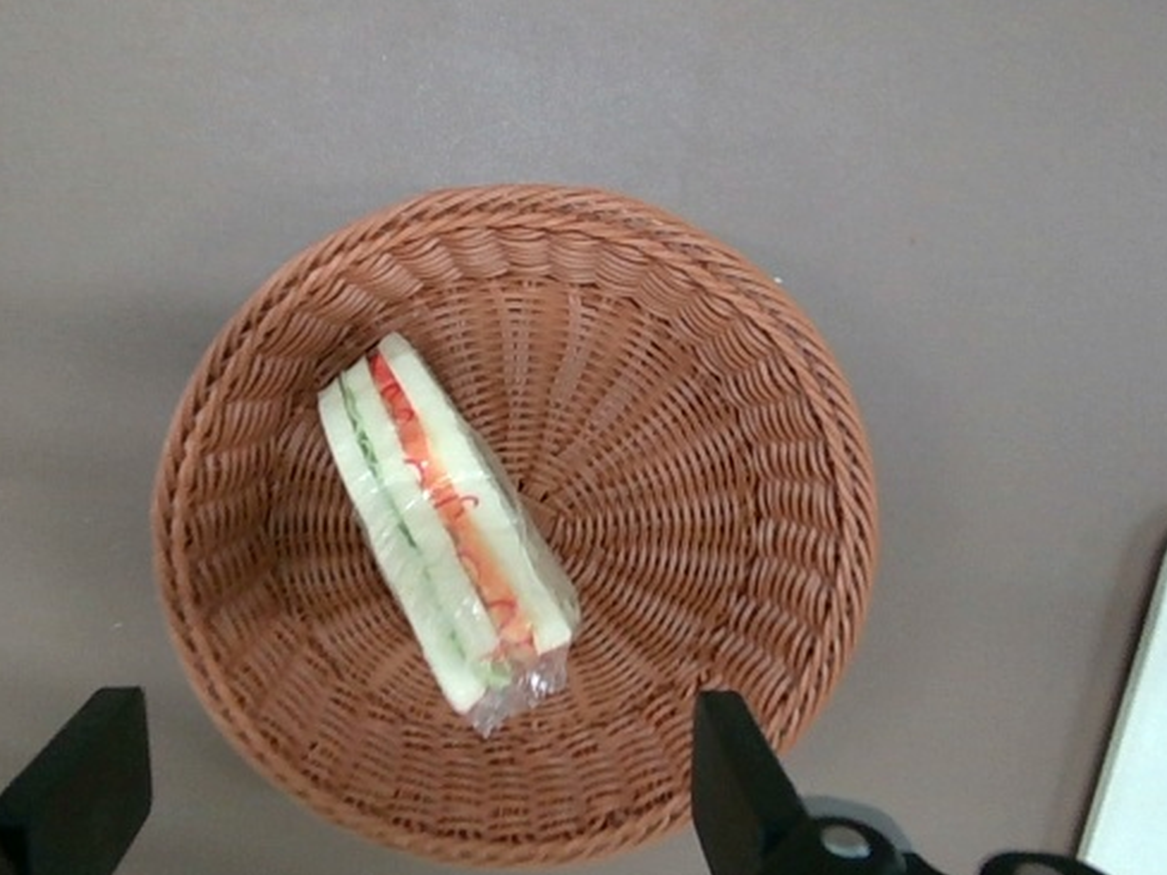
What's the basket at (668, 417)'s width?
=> 0.289 metres.
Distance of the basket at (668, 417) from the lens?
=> 0.406 metres.
